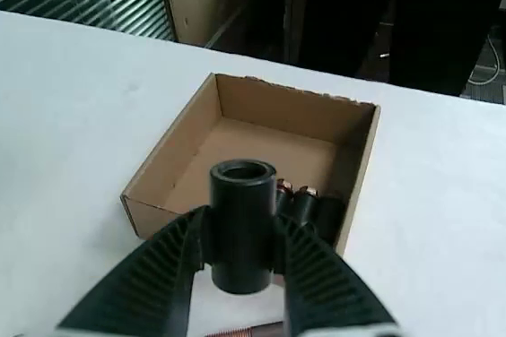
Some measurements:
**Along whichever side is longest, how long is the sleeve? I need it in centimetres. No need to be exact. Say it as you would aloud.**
Five centimetres.

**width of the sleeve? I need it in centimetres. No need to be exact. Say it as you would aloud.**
Two centimetres.

